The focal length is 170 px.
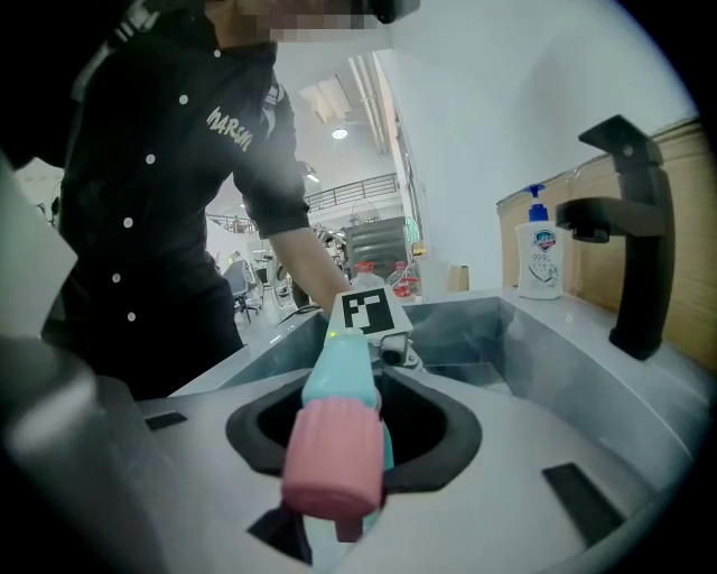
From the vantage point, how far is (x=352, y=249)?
138.5 centimetres

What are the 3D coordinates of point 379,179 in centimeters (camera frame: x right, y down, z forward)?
(82.7, -358.3, 520.5)

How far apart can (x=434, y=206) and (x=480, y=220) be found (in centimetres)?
90.2

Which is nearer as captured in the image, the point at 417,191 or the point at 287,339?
the point at 287,339

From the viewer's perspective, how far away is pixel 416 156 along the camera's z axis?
59.52 inches

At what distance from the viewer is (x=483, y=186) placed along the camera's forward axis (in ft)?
1.526

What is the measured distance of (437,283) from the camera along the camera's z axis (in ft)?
3.388

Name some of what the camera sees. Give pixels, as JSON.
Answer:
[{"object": "white soap pump bottle", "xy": [539, 255]}, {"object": "black faucet", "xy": [633, 252]}]

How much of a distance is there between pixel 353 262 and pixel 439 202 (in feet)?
2.713

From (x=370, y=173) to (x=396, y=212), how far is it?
1.627 meters

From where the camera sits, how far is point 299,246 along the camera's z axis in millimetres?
294

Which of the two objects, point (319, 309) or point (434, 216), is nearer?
point (319, 309)

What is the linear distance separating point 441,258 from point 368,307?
54.37 inches

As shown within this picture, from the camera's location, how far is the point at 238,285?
7.434ft

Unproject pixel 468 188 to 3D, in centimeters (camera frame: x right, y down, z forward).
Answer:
(48.6, -41.0, 58.5)

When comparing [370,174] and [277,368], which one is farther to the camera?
[370,174]

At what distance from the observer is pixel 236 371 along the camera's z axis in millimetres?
157

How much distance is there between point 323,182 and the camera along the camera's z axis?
17.152 feet
